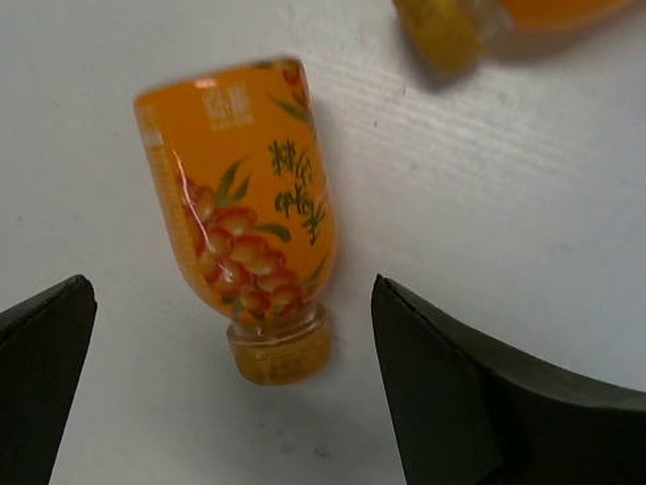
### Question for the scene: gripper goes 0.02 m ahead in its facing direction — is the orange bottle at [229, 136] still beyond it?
Yes

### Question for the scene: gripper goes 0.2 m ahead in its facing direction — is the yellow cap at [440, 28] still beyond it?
No

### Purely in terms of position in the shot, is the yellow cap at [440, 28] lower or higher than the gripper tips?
Higher

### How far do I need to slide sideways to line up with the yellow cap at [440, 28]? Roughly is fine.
Right by 0.07 m

